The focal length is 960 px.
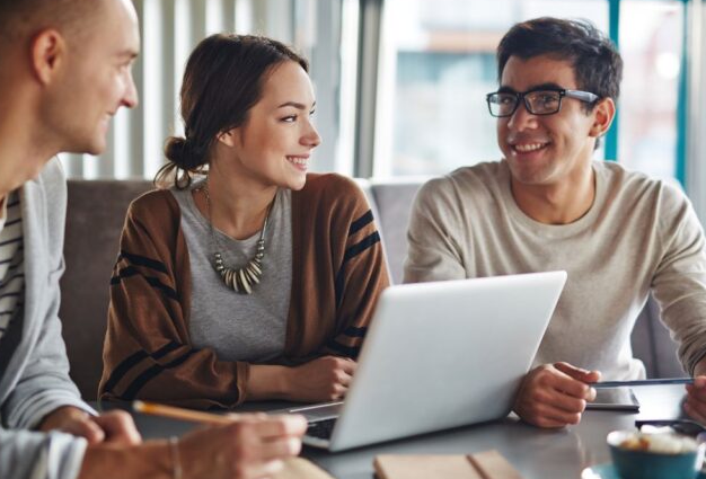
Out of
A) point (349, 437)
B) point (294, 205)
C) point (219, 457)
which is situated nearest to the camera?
point (219, 457)

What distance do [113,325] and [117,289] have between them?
64mm

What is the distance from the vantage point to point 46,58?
3.86 ft

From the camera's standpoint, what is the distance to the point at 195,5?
343 centimetres

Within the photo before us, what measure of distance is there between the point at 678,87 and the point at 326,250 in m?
2.35

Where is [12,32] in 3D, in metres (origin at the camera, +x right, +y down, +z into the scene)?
(-0.42, -0.26, 1.17)

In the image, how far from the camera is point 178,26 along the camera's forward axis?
343 cm

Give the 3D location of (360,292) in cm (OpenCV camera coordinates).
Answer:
(1, 10, 175)

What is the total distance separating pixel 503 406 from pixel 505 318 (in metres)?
0.17

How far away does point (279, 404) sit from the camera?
4.81 ft

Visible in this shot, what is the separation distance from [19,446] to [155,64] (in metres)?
2.62

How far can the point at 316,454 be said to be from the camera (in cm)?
118

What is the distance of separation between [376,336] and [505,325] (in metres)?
0.23

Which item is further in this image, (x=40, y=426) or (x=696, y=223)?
(x=696, y=223)

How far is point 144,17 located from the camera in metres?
3.40

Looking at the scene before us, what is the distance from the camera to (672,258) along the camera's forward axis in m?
1.96

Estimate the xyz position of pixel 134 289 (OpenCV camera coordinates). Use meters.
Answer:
(-0.37, 0.08, 1.61)

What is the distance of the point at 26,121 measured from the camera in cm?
121

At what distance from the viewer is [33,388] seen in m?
1.34

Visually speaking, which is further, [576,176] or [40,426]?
[576,176]

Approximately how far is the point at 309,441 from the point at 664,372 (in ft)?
5.24

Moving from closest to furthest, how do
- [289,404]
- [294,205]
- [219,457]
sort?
[219,457] < [289,404] < [294,205]

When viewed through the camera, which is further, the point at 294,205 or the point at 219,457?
the point at 294,205
